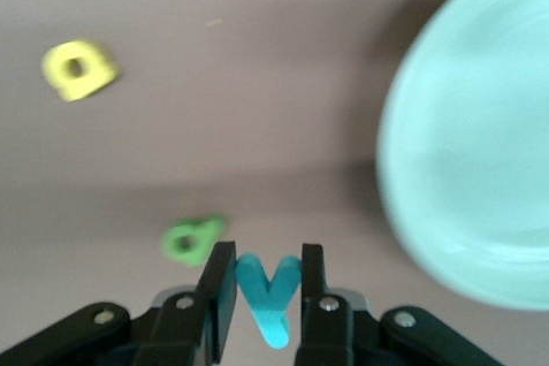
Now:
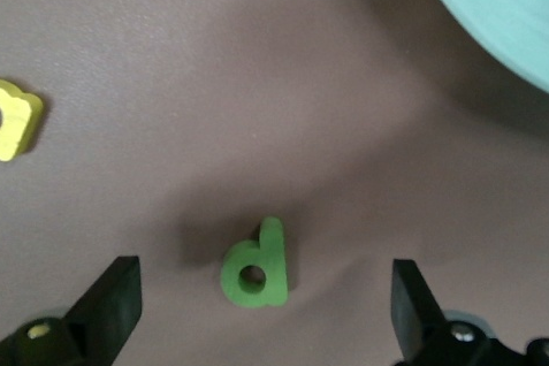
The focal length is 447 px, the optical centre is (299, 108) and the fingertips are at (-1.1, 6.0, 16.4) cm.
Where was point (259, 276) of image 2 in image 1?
[189, 243]
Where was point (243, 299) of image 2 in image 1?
[169, 254]
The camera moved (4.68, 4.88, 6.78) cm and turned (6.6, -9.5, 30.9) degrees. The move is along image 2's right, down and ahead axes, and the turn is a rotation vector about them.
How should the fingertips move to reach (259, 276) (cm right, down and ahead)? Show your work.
Same point in image 1: (189, 243)
Lens distortion: small
With the camera's turn undone = (189, 243) rotated by (-6.6, 9.5, -30.9) degrees = (359, 317)
Disparity in x = 359 − 259 = 100 px
Pixels from centre = 359 − 299 = 60 px
Depth = (focal length × move right − pixels from centre × move ahead) ÷ disparity = (447 × 4.68 − 60 × 6.78) ÷ 100 = (2091.96 − 406.8) ÷ 100 = 1685.16 ÷ 100 = 16.9 cm
Right of the camera = (x − centre x) × depth ÷ focal length = (259 − 299) × 16.9 ÷ 447 = -1.5 cm
Down from the camera = (y − centre y) × depth ÷ focal length = (276 − 108) × 16.9 ÷ 447 = 6.4 cm
From the fingertips = (right, down, depth) − fingertips = (-1.5, 6.4, 16.9) − (-1.1, 6.0, 16.4) = (-0.4, 0.4, 0.5) cm
If I closed now, would that point be between the fingertips? yes
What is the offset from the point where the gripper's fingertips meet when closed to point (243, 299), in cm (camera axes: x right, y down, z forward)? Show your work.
Same point in image 1: (169, 254)
Lens distortion: small
With the camera's turn undone = (169, 254) rotated by (-6.6, 9.5, -30.9) degrees = (347, 337)
Disparity in x = 347 − 243 = 104 px
Pixels from centre = 347 − 299 = 48 px
Depth = (focal length × move right − pixels from centre × move ahead) ÷ disparity = (447 × 4.68 − 48 × 6.78) ÷ 104 = (2091.96 − 325.44) ÷ 104 = 1766.52 ÷ 104 = 17.0 cm
Right of the camera = (x − centre x) × depth ÷ focal length = (243 − 299) × 17.0 ÷ 447 = -2.1 cm
Down from the camera = (y − centre y) × depth ÷ focal length = (299 − 108) × 17.0 ÷ 447 = 7.3 cm
From the fingertips = (right, down, depth) − fingertips = (-2.1, 7.3, 17.0) − (-1.1, 6.0, 16.4) = (-1.0, 1.3, 0.6) cm
If I closed now, would that point be between the fingertips? maybe
